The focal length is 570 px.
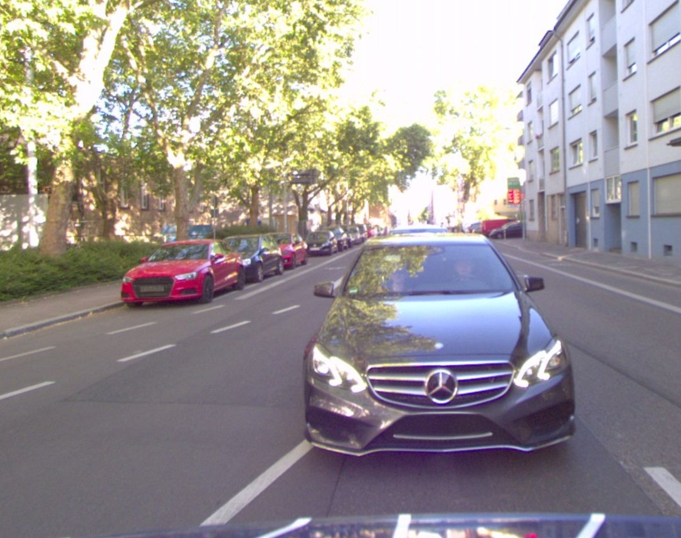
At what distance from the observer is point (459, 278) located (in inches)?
215

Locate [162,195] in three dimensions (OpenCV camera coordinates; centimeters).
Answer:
(-1445, -634, 4975)

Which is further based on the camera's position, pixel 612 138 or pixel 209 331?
pixel 612 138

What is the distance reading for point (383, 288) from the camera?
229 inches

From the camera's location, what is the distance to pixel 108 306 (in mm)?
13729

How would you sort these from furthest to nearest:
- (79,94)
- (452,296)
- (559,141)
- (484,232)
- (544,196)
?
(484,232) > (544,196) > (559,141) > (79,94) > (452,296)

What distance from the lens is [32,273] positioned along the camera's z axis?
46.7 ft

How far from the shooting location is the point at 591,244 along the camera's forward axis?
26851 mm

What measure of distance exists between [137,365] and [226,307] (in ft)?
17.3

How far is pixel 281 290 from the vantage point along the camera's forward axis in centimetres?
1587

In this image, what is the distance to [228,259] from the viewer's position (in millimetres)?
14859

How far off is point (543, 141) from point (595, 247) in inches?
504

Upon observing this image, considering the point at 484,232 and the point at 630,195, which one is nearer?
the point at 630,195

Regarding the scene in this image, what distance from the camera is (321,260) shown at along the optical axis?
94.6ft

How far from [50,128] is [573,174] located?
82.9 ft

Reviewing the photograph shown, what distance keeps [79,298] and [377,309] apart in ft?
38.1

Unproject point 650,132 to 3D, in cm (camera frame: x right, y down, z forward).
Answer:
(1134, -492, 1917)

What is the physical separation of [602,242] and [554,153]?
1120 cm

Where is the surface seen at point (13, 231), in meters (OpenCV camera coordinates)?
(-20.69, -2.59, 39.67)

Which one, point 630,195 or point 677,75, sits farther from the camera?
point 630,195

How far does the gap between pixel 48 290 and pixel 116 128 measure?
111 ft

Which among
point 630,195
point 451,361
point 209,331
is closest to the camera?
point 451,361

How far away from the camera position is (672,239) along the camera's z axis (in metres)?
18.0
